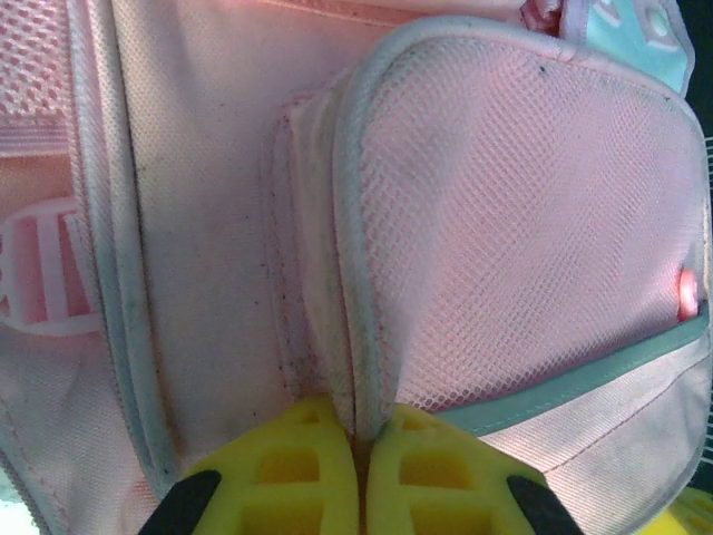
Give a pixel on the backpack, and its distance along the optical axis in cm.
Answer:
(189, 201), 9.5 cm

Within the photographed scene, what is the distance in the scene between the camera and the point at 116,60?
8.5 cm

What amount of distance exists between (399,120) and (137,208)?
5.6 cm

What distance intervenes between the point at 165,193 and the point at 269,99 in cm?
3.3

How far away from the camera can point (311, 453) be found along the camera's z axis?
0.070 metres

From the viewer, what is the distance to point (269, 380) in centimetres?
9.9

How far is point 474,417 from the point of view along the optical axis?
99 mm

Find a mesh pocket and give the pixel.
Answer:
[524, 224]

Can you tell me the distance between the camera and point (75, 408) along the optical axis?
3.60 inches

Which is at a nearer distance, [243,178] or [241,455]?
[241,455]

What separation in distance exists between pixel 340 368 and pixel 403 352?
0.042 feet

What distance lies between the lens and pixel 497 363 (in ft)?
0.334

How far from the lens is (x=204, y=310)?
0.097m

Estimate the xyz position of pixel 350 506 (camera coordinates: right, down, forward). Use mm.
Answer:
(-1, 31, 56)

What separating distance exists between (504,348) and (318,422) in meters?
0.050

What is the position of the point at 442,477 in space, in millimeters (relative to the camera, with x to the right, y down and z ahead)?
(14, 34, 70)

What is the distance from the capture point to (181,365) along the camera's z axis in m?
0.096

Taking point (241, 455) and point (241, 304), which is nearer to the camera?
point (241, 455)
